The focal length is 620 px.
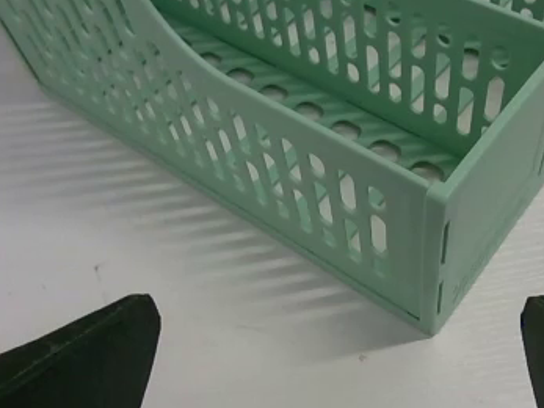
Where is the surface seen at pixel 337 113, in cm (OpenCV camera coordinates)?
(3.2, -4.4, 30.0)

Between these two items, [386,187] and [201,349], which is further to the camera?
[201,349]

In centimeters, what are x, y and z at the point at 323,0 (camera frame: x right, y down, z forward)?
(2.3, -8.9, 27.5)

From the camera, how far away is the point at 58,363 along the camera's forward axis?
108 mm

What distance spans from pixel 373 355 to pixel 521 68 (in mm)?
118

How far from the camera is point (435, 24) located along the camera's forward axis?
0.754ft

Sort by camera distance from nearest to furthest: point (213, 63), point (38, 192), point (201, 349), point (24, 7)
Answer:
1. point (201, 349)
2. point (24, 7)
3. point (38, 192)
4. point (213, 63)

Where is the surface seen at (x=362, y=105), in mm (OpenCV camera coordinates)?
(44, -47, 296)

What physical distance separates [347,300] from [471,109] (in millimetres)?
99

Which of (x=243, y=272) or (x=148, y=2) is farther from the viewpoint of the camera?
(x=243, y=272)

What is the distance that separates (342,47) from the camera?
277mm

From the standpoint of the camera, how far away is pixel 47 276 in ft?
0.905

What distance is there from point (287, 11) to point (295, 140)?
117 millimetres

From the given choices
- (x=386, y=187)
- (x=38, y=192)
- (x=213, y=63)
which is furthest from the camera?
(x=213, y=63)

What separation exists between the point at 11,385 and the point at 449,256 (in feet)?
0.437

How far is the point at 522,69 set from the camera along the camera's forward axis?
21.2 cm

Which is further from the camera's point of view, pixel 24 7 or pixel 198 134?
pixel 24 7

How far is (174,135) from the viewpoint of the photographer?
0.881ft

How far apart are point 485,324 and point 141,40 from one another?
16.3cm

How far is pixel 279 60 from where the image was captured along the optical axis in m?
0.320

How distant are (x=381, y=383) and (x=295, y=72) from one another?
16.8 centimetres

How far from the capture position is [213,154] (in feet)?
0.836

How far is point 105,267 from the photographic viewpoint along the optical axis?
27.3 cm
